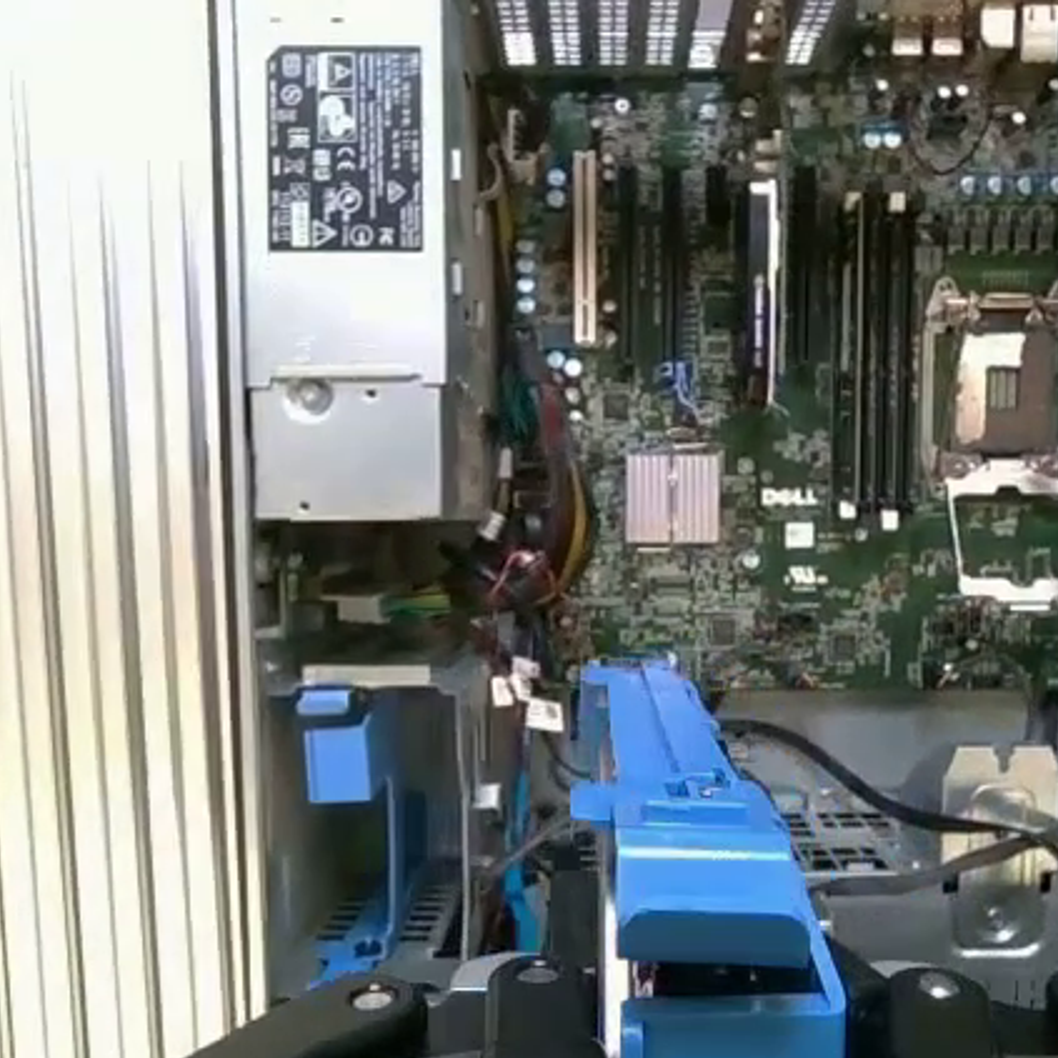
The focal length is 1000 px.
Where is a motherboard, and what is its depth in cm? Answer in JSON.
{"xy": [859, 318], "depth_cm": 46.1}
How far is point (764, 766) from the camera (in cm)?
50.0
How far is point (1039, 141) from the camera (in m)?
0.458
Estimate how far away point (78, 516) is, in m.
0.506
